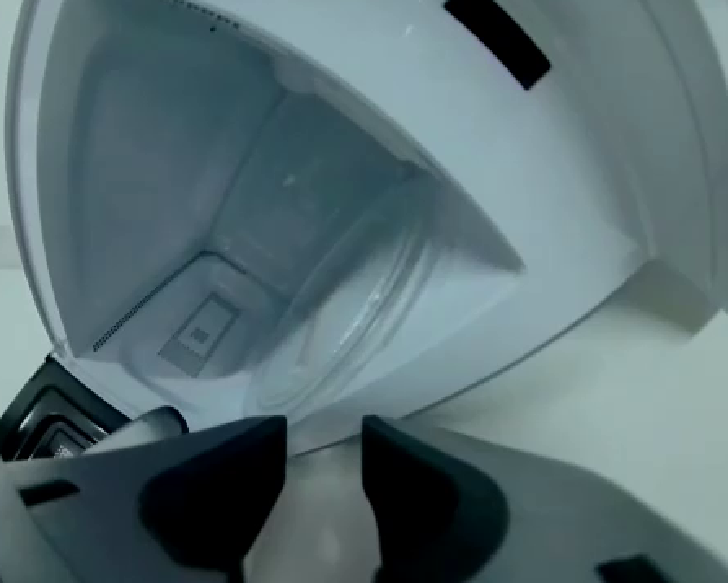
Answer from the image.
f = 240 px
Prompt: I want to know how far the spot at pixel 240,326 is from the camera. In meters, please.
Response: 0.334

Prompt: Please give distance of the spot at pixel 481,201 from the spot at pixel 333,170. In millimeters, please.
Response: 277

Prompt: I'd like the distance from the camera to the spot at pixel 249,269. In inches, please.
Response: 14.8

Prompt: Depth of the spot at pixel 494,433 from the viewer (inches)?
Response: 3.5

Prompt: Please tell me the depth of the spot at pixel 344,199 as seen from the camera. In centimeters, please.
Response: 31.3

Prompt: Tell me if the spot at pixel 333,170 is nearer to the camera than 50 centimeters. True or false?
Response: True

